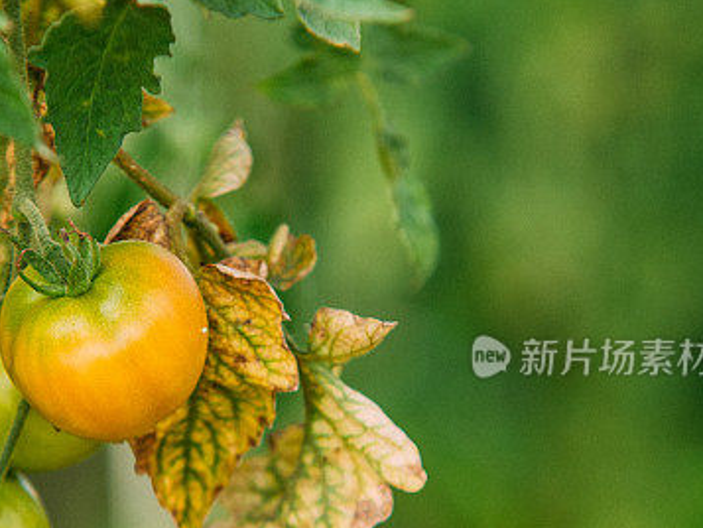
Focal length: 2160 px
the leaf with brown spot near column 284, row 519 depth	69.0 centimeters
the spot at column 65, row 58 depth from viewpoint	61.8 centimeters
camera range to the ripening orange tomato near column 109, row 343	61.6 centimeters
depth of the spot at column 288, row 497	69.2 centimeters
